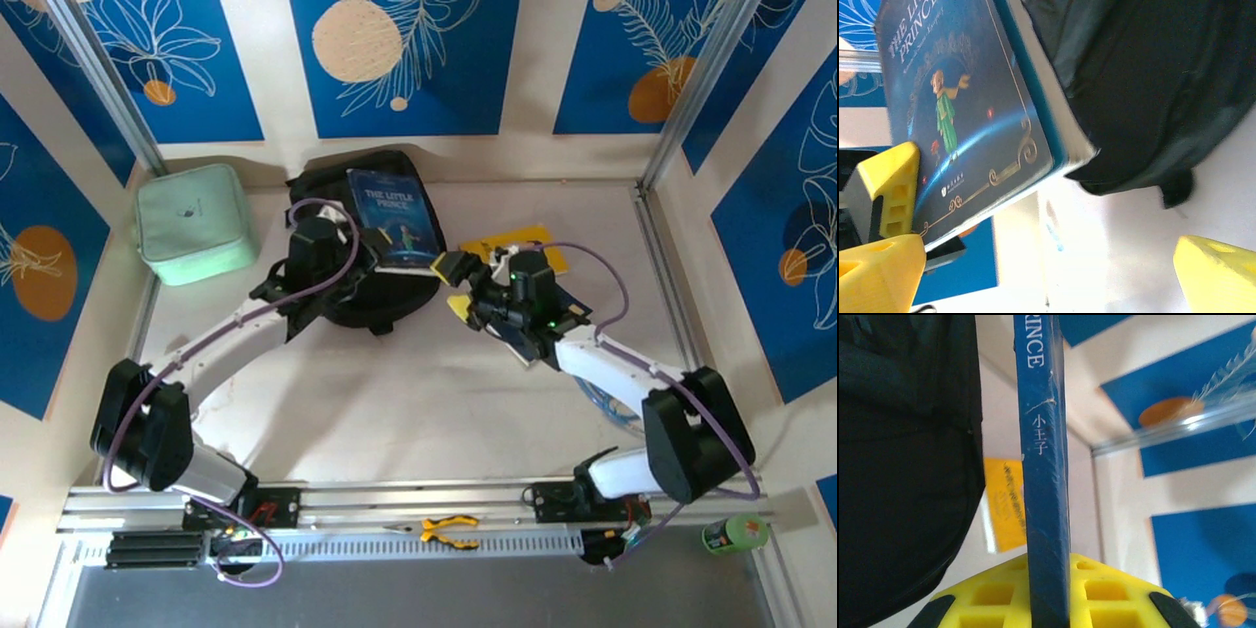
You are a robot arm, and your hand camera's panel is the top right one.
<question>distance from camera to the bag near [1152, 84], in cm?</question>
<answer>25 centimetres.</answer>
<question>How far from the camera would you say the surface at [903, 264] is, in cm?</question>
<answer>8 centimetres from the camera.</answer>
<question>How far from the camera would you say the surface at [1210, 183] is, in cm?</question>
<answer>The camera is 23 centimetres from the surface at [1210, 183].</answer>
